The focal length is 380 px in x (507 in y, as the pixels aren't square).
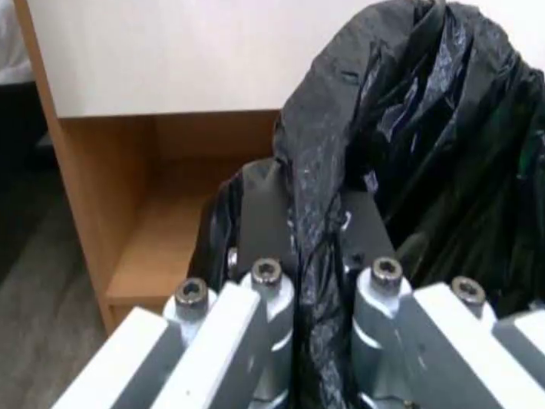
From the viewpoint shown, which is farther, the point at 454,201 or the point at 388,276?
the point at 454,201

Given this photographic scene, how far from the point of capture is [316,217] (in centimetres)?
11.0

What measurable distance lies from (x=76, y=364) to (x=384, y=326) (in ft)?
1.834

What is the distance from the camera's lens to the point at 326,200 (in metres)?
0.112

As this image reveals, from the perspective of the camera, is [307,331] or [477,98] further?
[477,98]

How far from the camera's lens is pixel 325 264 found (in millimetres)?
105

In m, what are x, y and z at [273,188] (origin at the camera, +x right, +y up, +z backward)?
(0.000, 0.004, -0.127)

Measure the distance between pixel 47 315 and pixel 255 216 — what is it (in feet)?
1.973

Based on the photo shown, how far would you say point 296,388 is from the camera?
10.2 cm

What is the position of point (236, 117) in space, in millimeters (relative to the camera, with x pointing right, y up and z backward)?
(-71, 129, -734)

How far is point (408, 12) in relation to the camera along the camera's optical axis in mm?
150

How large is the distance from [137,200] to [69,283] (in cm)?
16.0

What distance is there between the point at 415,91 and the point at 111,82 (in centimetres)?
32.9

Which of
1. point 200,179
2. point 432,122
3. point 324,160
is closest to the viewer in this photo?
point 324,160

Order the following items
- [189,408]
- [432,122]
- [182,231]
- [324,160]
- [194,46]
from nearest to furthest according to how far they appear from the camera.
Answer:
[189,408]
[324,160]
[432,122]
[194,46]
[182,231]

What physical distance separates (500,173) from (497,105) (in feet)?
0.084

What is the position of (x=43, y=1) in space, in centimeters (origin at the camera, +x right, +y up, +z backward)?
(-22.0, 14.6, -34.8)

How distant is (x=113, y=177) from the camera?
0.532m

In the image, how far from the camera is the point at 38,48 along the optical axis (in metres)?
0.369

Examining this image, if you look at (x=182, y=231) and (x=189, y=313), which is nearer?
(x=189, y=313)

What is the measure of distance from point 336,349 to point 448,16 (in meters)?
0.118

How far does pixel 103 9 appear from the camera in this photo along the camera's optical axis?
1.153 ft

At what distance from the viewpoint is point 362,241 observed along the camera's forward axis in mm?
108
